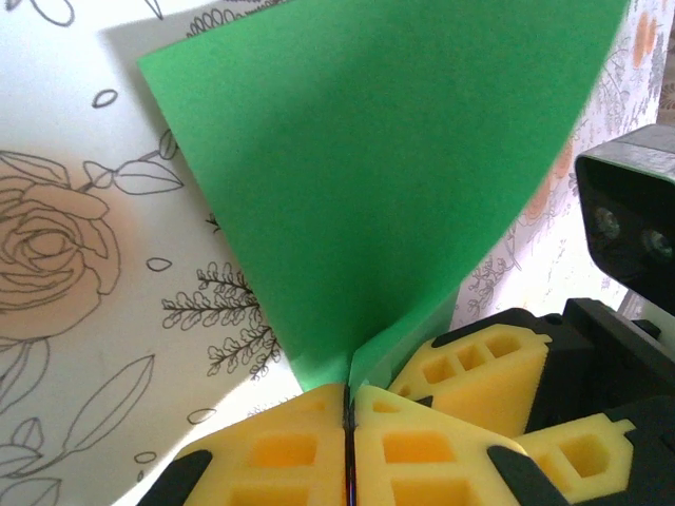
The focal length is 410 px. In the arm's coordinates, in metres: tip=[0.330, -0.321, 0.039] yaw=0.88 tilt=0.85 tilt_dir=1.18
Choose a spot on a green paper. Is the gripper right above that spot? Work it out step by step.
Green paper: pixel (369, 178)
Going straight down, the gripper lands at: (288, 372)
Error right in the image ≈ 0.022 m
Error up in the image ≈ 0.048 m
Image right, in the arm's axes = (cos(yaw), sin(yaw)) = (cos(0.88), sin(0.88)) = (0.637, 0.771)
Image up, in the arm's axes = (-sin(yaw), cos(yaw)) = (-0.771, 0.637)
Move = error right × image right + error up × image up = 0.022 × (0.637, 0.771) + 0.048 × (-0.771, 0.637) = (-0.023, 0.048) m
Goal = tip + move = (0.330, -0.321) + (-0.023, 0.048) = (0.307, -0.273) m
Distance to move = √((-0.023)² + 0.048²) = 0.053 m
Lined up (within 0.02 m)? 0.053 ≥ 0.02, so no
